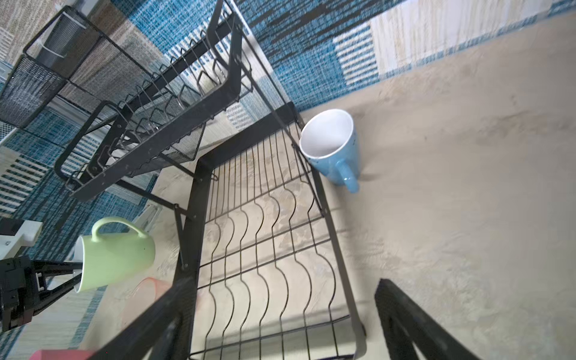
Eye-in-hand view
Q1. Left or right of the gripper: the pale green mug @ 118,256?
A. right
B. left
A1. B.

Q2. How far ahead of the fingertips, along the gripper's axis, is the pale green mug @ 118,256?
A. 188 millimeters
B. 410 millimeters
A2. A.

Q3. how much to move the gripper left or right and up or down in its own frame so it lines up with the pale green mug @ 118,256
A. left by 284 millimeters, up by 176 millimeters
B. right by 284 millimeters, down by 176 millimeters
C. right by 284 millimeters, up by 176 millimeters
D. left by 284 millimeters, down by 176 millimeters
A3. D.

